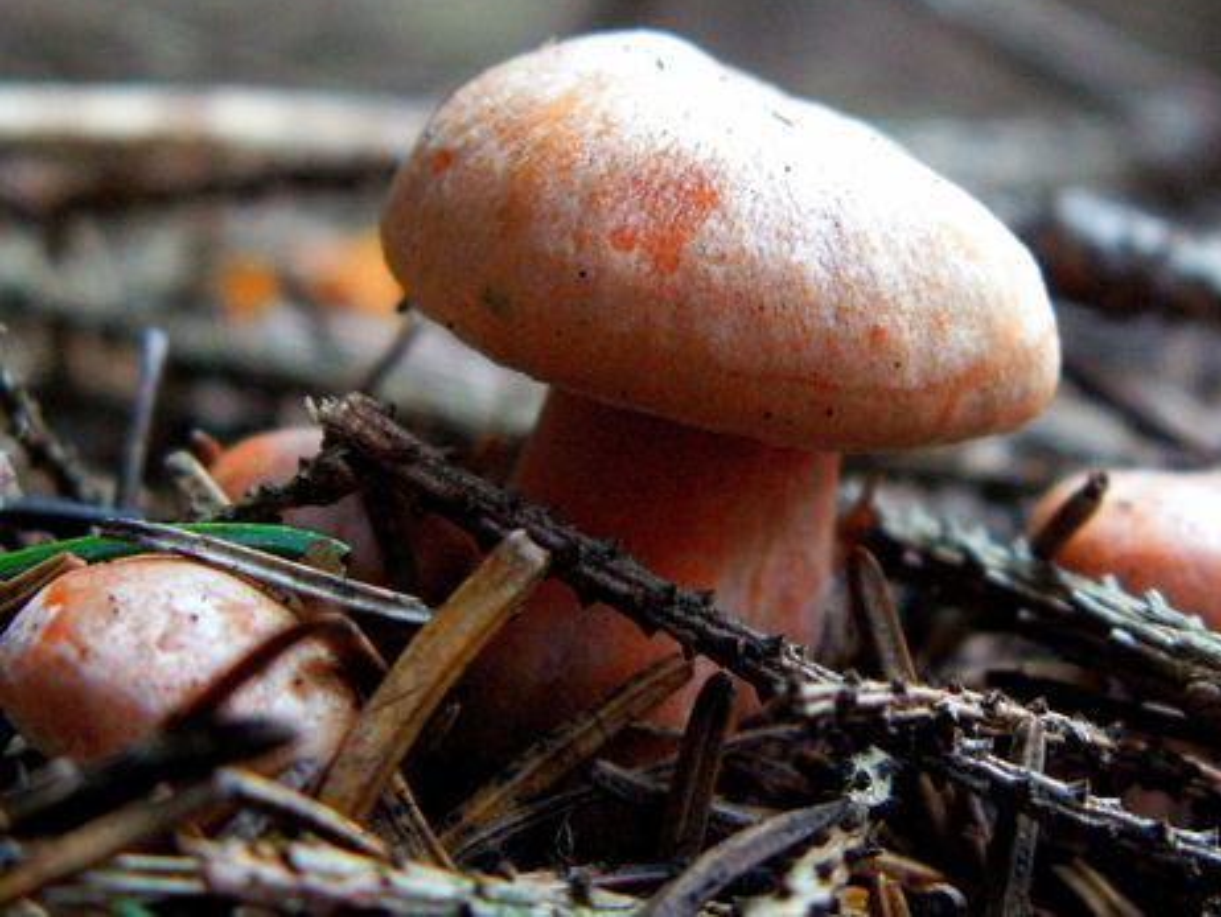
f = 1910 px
(1) Planning a pinch grasp on the mushroom stem at [675, 535]: how wide is it (cm)? Round it.
Solution: 3 centimeters.
(2) How distant is the mushroom stem at [675, 535] from the thin stick at [270, 569] (cm)? Round it.
Solution: 3 centimeters.
(3) What would you say the width of the mushroom at [699, 329] is (cm)? Round it.
Solution: 4 centimeters.
(4) Please tell me how long the thin stick at [270, 569] is. Measure in cm. Round it.
Solution: 2 centimeters.
